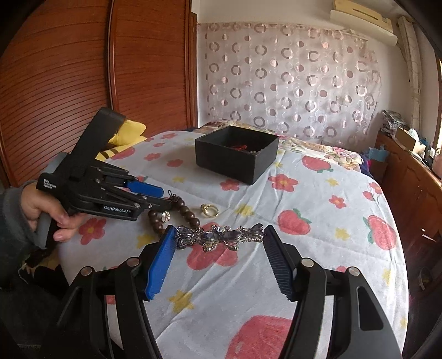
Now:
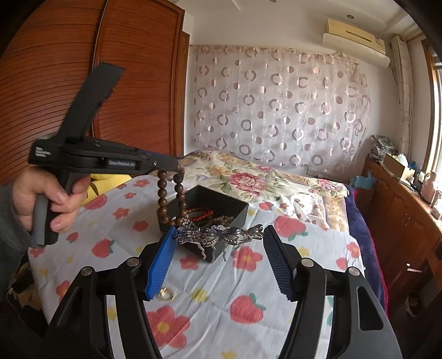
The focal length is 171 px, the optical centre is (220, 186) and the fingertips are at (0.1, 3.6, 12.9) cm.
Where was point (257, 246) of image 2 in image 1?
[291, 174]
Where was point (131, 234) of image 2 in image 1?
[166, 169]
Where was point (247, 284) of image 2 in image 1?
[289, 200]
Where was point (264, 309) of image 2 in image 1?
[310, 222]
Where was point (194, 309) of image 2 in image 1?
[241, 223]
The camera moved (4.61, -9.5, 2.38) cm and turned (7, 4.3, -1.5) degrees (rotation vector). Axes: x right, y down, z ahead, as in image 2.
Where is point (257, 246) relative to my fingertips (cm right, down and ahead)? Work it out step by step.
In image 1: (291, 174)
Lens distortion: too large to triangulate
Estimated depth ~ 30.4 cm
Right of the camera ~ 7.1 cm
Down from the camera ~ 11.5 cm
From the fingertips = (right, down, depth) - fingertips = (7.1, 11.5, 30.4) - (0.1, 3.6, 12.9) = (7.0, 7.9, 17.5) cm
If I closed now, would that point be between the fingertips? no
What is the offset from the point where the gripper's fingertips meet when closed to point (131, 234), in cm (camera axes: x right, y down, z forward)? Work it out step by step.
In image 1: (166, 169)
Lens distortion: too large to triangulate
Estimated depth ~ 30.4 cm
Right of the camera ~ -18.0 cm
Down from the camera ~ 9.9 cm
From the fingertips = (right, down, depth) - fingertips = (-18.0, 9.9, 30.4) - (0.1, 3.6, 12.9) = (-18.1, 6.3, 17.5) cm
If I closed now, would that point be between the fingertips? no
